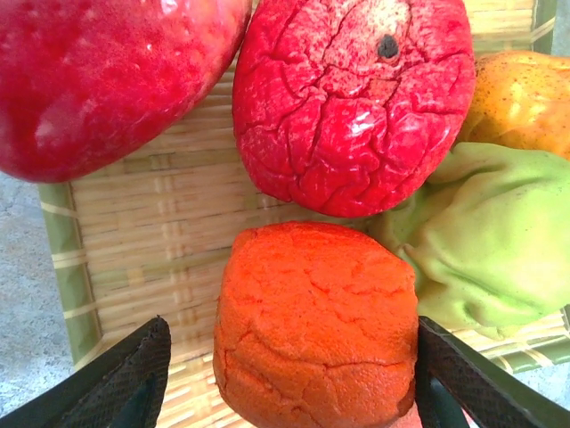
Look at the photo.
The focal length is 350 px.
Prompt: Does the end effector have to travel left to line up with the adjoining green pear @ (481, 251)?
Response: No

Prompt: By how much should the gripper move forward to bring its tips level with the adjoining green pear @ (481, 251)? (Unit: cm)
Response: 0.7 cm

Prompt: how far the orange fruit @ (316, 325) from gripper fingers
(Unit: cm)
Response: 2.1 cm

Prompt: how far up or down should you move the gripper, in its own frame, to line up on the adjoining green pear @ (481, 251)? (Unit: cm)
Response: 2.3 cm up

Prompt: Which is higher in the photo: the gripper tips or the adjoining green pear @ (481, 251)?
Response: The adjoining green pear @ (481, 251)

